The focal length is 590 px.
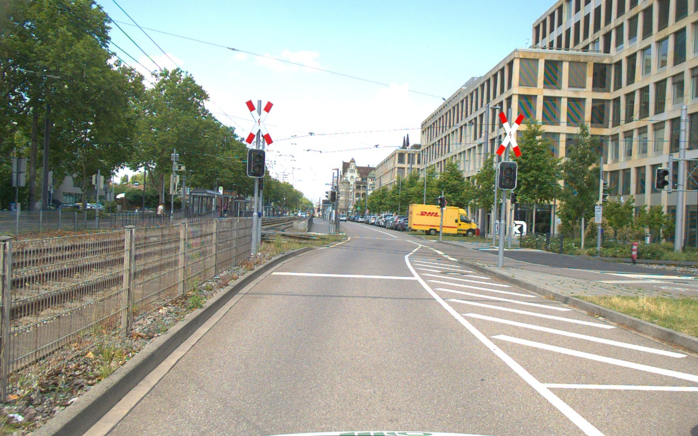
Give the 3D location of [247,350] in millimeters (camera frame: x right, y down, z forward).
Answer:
(-1174, 1426, 6445)

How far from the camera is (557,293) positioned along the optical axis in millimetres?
11485

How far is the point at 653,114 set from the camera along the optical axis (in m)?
55.2

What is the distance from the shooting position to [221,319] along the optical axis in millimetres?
8169

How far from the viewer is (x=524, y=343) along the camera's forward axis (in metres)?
7.00

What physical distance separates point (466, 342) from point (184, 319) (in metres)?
3.46

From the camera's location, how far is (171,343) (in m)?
6.15

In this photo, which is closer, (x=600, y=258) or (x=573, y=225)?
(x=600, y=258)

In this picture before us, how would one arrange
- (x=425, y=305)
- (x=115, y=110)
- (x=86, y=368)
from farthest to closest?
1. (x=115, y=110)
2. (x=425, y=305)
3. (x=86, y=368)

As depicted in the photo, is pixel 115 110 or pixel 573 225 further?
pixel 573 225

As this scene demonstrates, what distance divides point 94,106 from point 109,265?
43.7 metres

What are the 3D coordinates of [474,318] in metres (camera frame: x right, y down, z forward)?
(1.77, 1.47, 8.71)

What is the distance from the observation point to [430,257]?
21.4 meters

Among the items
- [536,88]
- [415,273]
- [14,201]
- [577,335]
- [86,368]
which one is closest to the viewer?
[86,368]

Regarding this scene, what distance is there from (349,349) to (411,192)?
226 ft

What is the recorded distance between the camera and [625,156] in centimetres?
6086

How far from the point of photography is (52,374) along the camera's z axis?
4551mm

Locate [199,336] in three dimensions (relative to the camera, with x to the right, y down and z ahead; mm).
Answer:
(-1872, 1405, 7065)

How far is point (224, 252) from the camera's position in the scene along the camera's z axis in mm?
12008

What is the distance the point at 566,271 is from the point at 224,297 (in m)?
11.0

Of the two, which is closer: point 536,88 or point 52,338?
point 52,338

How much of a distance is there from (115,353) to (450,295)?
7104mm

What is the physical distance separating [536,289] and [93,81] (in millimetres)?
32485
